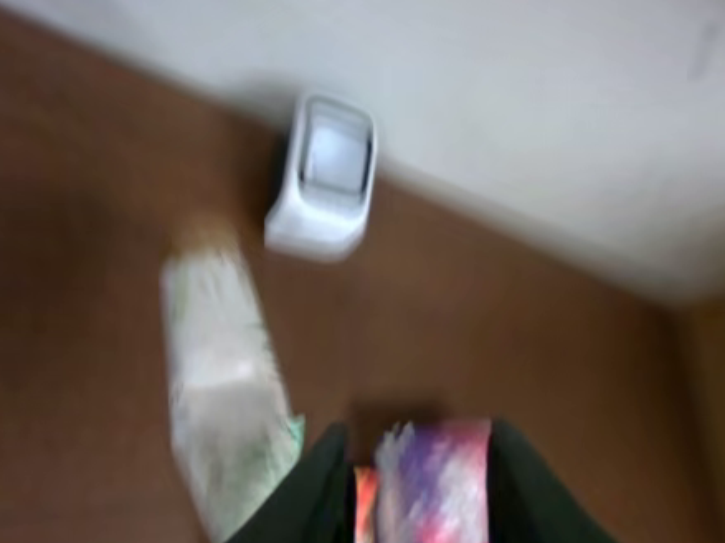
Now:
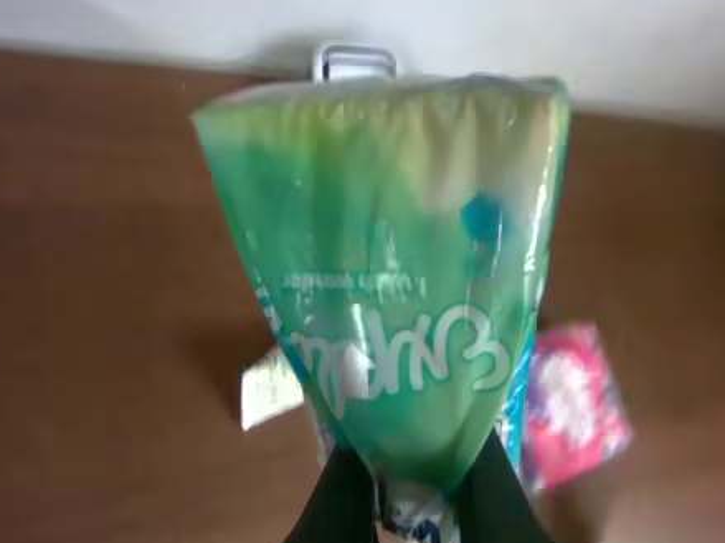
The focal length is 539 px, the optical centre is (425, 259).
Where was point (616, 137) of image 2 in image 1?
[548, 260]
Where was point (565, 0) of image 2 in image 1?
[539, 125]
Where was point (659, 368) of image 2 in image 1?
hidden
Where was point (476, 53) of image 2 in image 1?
[448, 147]
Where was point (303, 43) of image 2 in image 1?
[289, 89]
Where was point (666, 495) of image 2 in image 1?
out of view
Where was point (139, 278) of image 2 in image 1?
[45, 266]
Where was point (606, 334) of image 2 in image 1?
hidden
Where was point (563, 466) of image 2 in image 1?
out of view
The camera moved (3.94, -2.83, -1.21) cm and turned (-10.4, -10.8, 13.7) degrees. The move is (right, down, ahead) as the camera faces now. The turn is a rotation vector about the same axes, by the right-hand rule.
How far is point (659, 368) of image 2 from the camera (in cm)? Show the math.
In image 1: hidden, so can't triangulate
Estimated depth ≈ 65.8 cm
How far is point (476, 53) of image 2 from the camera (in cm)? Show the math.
In image 1: (448, 147)
Lens distortion: small
Without the rotation = (448, 147) rotated by (10.4, 10.8, -13.7) degrees = (513, 21)
Disparity in x = 513 - 476 = 37 px
Pixels from centre = 513 - 425 = 88 px
Depth = (focal length * move right - pixels from centre * move ahead) / disparity = (539 * 3.94 - 88 * (-1.21)) / 37 = (2123.66 - (-106.48)) / 37 = 2230.14 / 37 = 60.3 cm
